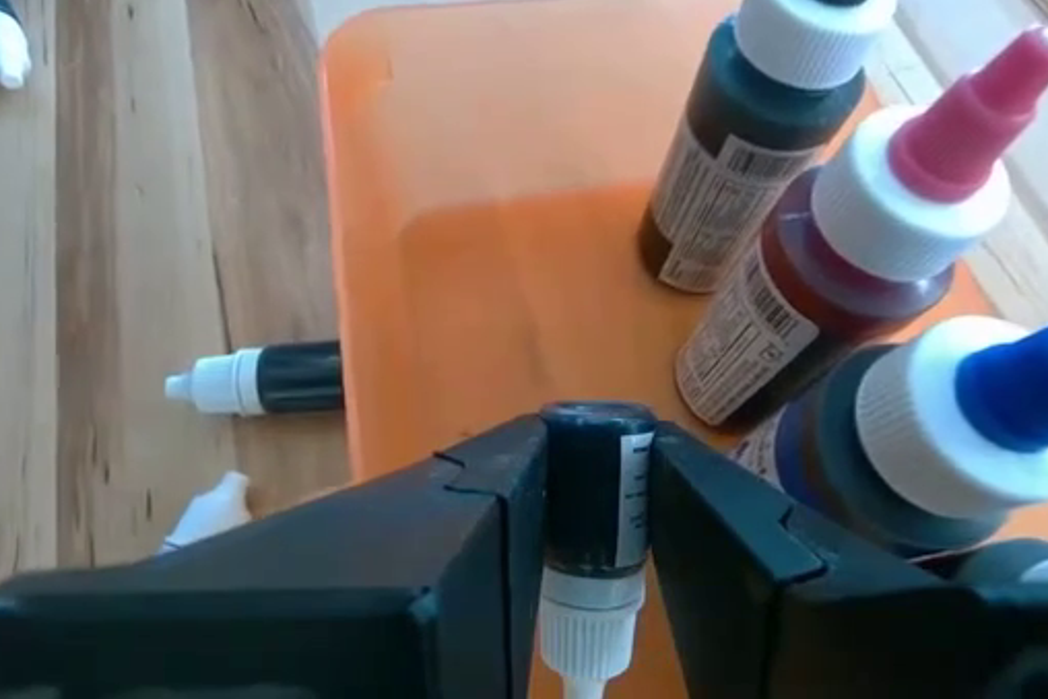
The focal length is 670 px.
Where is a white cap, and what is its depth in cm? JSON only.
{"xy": [964, 477], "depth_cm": 8.8}
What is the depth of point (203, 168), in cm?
21.4
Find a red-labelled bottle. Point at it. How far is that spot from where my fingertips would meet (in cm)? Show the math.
Where the fingertips would meet: at (603, 446), depth ≈ 10.9 cm
Red-labelled bottle: at (877, 219), depth ≈ 10.7 cm
Forward = object depth − fingertip depth = 10.7 − 10.9 = -0.2 cm
Right of the fingertips ≈ 4.4 cm
Down from the fingertips ≈ -3.7 cm
Straight-line distance = √(forward² + right² + down²) = √((-0.2)² + 4.4² + (-3.7)²) = 5.8 cm
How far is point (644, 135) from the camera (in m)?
0.206
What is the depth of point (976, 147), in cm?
9.7
